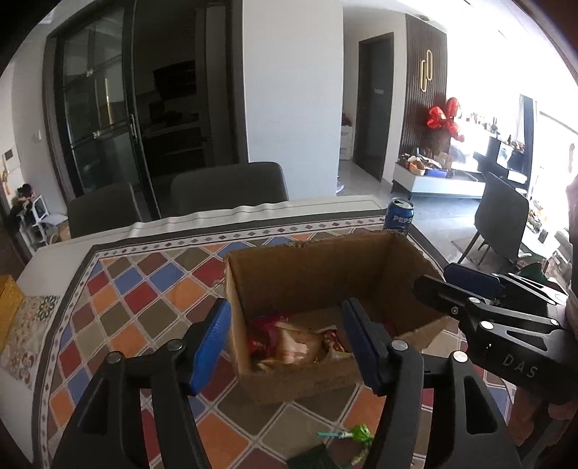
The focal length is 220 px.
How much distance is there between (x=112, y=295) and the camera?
0.37 meters

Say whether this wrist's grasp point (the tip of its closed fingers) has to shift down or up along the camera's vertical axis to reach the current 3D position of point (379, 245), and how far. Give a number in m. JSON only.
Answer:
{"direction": "up", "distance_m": 0.035}

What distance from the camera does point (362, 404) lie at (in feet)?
0.75

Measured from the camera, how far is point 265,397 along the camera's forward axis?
192 millimetres

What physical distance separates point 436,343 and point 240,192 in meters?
0.63

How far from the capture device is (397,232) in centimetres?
27.9

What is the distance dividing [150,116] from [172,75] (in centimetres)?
70.2

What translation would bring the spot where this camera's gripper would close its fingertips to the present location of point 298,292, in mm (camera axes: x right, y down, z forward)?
(17, 32, 180)

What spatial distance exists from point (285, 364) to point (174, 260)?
352 mm

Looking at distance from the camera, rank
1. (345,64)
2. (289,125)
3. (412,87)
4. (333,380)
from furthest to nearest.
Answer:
1. (345,64)
2. (412,87)
3. (289,125)
4. (333,380)

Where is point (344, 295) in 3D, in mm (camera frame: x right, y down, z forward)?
(92, 80, 340)

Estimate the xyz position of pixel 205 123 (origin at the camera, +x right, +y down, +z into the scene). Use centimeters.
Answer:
(-55.5, -84.2, 129.2)

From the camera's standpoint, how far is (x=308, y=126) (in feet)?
3.98

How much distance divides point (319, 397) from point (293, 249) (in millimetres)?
201

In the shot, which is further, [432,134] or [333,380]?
[432,134]

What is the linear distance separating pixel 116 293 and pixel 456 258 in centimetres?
212.7

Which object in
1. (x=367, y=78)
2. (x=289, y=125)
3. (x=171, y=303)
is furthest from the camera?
(x=367, y=78)

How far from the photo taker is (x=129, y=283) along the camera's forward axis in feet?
1.31

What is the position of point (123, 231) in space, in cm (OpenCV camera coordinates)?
(-51.6, -4.4, 56.7)

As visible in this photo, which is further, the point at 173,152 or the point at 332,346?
the point at 173,152

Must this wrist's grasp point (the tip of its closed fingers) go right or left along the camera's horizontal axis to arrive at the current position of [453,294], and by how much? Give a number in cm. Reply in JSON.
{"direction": "right", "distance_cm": 10.4}

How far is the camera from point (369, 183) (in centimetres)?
267.0

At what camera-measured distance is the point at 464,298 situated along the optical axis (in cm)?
9.9

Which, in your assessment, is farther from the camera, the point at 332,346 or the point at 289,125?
the point at 289,125

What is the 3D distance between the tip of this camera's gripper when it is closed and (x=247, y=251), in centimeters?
12.9

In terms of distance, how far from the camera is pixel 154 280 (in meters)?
0.41

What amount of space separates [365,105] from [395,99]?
36.95 inches
